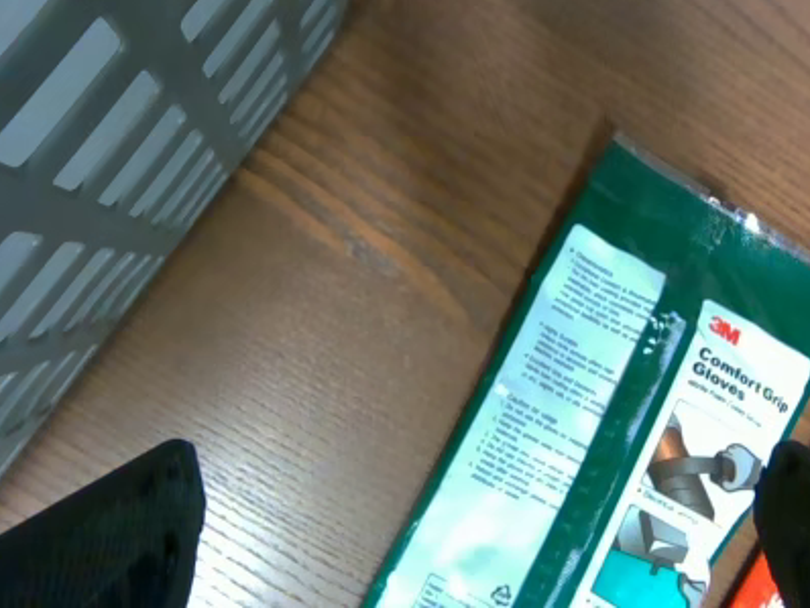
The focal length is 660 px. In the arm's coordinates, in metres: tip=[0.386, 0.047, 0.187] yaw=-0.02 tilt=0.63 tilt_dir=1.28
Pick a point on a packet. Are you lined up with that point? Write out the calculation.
Packet: pixel (644, 391)
Spot straight below the gripper: (391, 386)
Gap right in the image: about 0.106 m
Gap up in the image: about -0.002 m
Image right, in the arm's axes = (cos(yaw), sin(yaw)) = (cos(-0.02), sin(-0.02)) = (1.000, -0.020)
Image up, in the arm's axes = (-sin(yaw), cos(yaw)) = (0.020, 1.000)
Move = gap right * image right + gap up * image up = 0.106 * (1.000, -0.020) + (-0.002) * (0.020, 1.000) = (0.106, -0.004) m
Goal = tip + move = (0.386, 0.047) + (0.106, -0.004) = (0.492, 0.043) m
Length of the move = sqrt(0.106^2 + (-0.004)^2) = 0.106 m
Lined up (within 0.02 m)? 0.106 >= 0.02, so no
